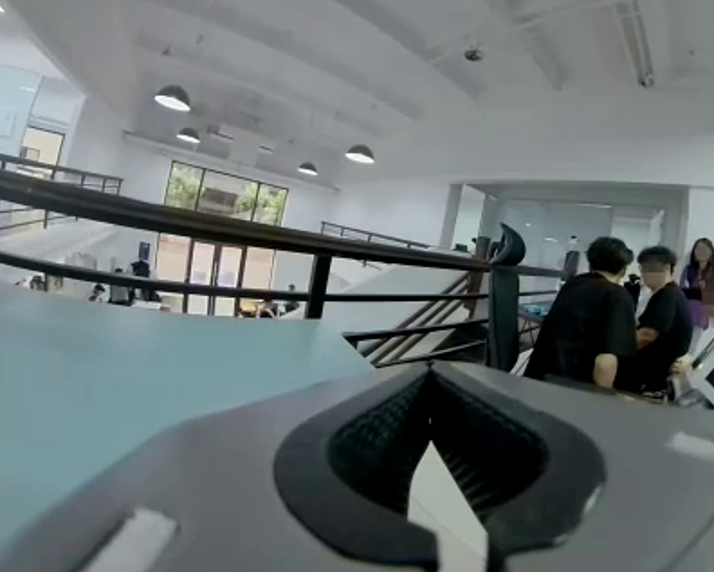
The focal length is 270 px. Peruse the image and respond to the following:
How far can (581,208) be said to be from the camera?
3132mm

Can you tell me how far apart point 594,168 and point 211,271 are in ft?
26.631

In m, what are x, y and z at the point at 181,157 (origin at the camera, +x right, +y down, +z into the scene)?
(-4.039, -2.605, 5.498)

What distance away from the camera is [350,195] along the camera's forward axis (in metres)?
6.000

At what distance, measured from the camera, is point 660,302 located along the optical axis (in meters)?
0.929

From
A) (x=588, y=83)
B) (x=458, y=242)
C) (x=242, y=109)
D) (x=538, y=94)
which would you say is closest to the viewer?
(x=588, y=83)

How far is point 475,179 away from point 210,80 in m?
5.334

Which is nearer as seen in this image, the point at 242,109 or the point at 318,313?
the point at 318,313

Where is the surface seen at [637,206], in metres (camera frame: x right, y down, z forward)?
(3.954, -0.986, 2.531)

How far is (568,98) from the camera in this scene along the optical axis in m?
2.182

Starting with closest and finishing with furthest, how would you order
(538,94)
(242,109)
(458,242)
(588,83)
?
(588,83), (538,94), (458,242), (242,109)

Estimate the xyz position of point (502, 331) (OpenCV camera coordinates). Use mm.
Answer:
(546, 193, 972)

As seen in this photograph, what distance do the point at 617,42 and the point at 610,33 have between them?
0.481ft

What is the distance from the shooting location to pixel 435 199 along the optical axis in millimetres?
4222

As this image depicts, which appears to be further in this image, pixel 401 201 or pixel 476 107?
pixel 401 201

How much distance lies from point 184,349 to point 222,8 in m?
4.683

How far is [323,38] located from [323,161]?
2.926m

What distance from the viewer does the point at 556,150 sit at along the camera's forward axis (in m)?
2.438

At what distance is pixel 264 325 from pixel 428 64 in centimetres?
393.3

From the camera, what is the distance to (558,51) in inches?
69.83

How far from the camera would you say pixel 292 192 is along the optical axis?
5.990 m

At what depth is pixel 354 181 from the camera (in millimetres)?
5916

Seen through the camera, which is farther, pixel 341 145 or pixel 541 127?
pixel 341 145
